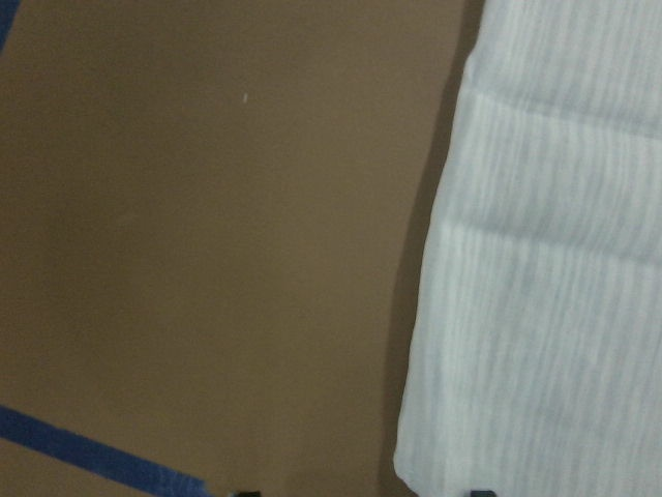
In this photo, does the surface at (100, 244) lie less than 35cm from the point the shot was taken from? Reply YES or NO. YES
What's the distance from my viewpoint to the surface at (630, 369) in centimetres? 15.0cm
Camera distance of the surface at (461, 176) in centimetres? 15.2cm
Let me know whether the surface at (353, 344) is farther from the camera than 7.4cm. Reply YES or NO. YES
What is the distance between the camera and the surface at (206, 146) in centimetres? 16.0cm
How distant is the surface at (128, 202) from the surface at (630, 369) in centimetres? 17.0cm
